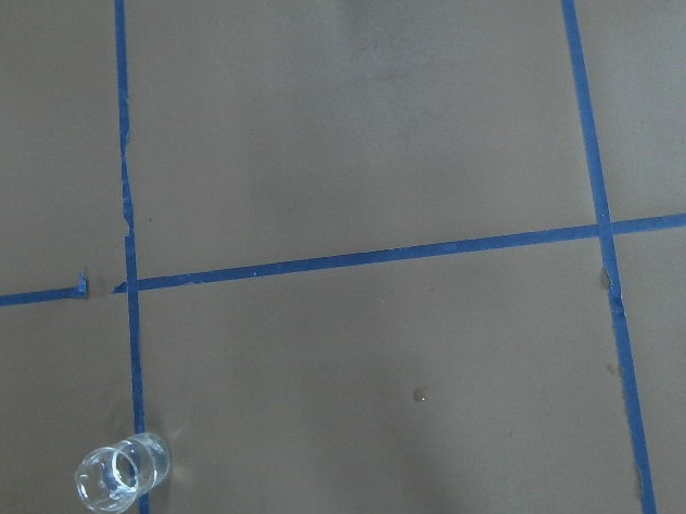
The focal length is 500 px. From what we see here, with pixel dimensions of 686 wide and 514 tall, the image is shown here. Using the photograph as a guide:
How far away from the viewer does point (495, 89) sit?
0.420m

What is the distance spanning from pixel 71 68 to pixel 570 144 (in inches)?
18.03

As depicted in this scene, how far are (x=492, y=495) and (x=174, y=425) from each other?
0.268 metres

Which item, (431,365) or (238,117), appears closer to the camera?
(431,365)

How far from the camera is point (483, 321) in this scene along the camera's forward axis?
0.405 meters

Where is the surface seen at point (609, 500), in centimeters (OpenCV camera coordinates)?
(20.2, 18.5, 38.0)

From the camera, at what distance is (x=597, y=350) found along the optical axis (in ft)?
1.284

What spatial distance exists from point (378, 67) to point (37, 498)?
48.4 centimetres

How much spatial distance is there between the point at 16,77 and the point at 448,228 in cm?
43.6

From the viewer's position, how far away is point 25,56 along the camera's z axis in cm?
48.5

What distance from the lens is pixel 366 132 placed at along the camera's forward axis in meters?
0.432

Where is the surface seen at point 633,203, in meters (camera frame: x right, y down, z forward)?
(0.230, -0.043, 0.398)

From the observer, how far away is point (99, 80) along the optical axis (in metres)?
0.471

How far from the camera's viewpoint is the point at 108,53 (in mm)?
473

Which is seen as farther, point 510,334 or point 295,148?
point 295,148

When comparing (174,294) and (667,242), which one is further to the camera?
(174,294)

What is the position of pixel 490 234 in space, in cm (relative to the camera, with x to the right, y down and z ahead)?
(12.0, -1.8, 41.0)

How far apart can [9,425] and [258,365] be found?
0.239 metres

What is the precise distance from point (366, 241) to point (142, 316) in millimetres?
208

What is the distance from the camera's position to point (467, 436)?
0.399 m

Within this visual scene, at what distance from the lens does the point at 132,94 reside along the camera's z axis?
0.465 m
